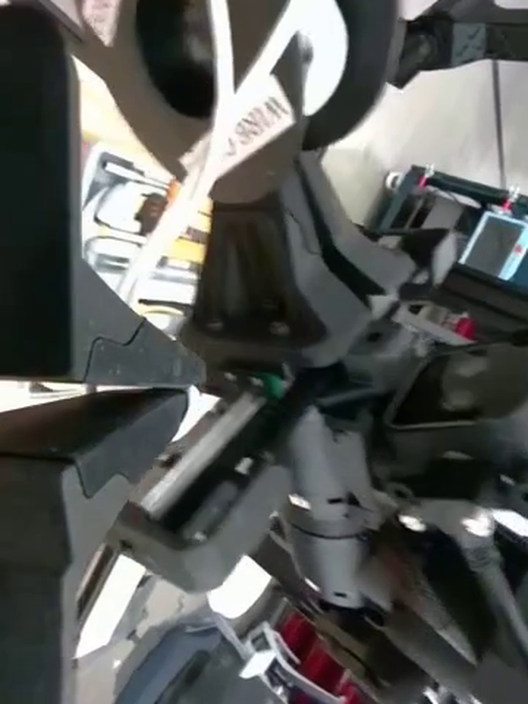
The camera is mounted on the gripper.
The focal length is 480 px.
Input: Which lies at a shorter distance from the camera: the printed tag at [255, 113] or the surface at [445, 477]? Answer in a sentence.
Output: Looking at the printed tag at [255, 113] and the surface at [445, 477], the camera sits closer to the printed tag at [255, 113].
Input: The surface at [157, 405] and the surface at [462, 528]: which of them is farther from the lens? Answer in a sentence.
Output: For the surface at [157, 405] versus the surface at [462, 528], the deeper object is the surface at [462, 528].
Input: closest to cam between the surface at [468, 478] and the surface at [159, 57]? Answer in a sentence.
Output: Of the surface at [468, 478] and the surface at [159, 57], nearest the camera position is the surface at [159, 57].
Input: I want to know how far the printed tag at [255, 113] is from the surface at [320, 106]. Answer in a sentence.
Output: The 3D distance between the printed tag at [255, 113] and the surface at [320, 106] comes to 2.1 cm.
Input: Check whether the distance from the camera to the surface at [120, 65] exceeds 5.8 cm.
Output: Yes
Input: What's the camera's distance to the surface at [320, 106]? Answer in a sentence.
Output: The surface at [320, 106] appears at a camera distance of 11.6 cm.
